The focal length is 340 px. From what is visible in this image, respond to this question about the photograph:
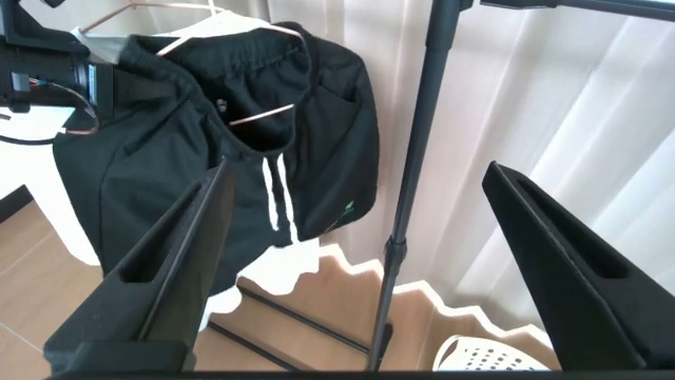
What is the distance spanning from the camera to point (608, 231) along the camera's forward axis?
0.730 metres

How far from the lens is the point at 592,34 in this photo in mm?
453

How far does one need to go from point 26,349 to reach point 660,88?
5.816ft

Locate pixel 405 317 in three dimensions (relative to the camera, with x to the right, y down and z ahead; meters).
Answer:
(0.255, 0.458, 1.231)

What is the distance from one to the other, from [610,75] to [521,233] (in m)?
0.517

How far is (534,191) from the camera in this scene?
13.7cm

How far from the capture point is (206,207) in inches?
4.85

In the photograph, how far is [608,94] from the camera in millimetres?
510

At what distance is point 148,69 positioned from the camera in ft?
1.518

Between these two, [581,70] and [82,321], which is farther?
[581,70]

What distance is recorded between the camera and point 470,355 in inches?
34.10

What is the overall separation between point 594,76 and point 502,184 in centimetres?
49.4

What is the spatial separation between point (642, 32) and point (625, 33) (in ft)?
0.058

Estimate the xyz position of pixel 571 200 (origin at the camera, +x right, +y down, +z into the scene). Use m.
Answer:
(0.492, 0.019, 0.702)

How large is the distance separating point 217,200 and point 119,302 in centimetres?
5.4

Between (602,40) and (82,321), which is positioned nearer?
(82,321)

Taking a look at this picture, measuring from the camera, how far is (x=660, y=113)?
0.510 metres

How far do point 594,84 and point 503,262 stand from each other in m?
0.570

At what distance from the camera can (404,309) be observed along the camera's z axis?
124.8cm

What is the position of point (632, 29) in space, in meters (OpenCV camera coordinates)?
(0.386, -0.210, 0.436)
